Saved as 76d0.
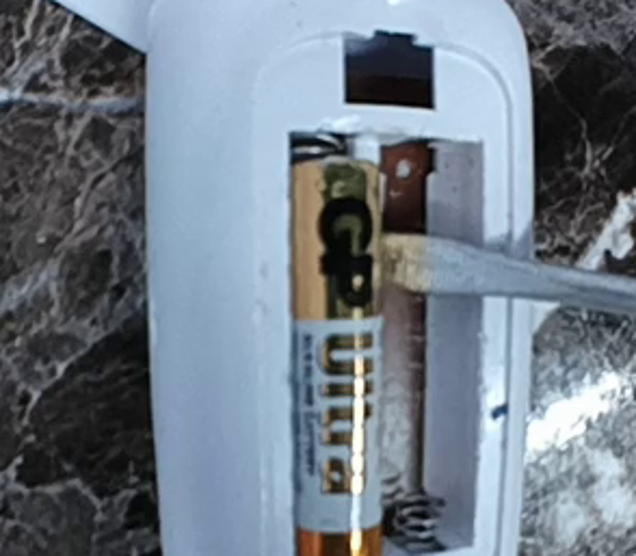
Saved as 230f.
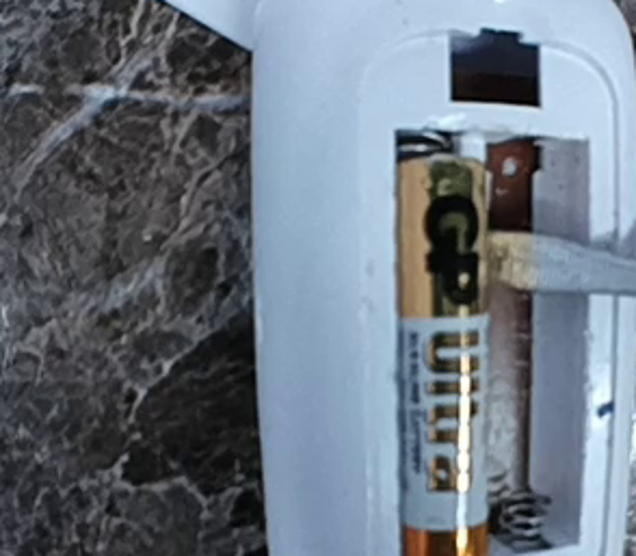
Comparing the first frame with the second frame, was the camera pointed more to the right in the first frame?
Yes.
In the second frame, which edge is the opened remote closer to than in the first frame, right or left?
Right.
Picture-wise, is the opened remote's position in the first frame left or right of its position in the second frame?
Left.
